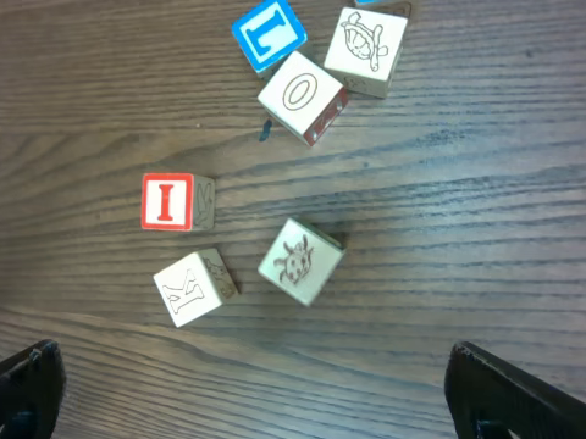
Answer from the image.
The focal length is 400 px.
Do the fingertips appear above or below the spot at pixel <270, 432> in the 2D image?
above
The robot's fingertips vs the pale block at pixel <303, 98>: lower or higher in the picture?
lower
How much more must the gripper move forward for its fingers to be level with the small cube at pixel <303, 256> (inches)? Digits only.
3.6
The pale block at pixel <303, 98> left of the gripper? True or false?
false
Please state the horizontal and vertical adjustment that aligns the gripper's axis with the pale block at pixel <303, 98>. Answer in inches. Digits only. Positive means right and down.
[0.9, -1.8]
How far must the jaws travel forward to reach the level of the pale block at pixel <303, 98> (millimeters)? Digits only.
122
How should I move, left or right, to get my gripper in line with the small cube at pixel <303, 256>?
right
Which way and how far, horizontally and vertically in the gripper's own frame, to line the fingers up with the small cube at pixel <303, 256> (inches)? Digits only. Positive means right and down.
[0.9, 0.9]
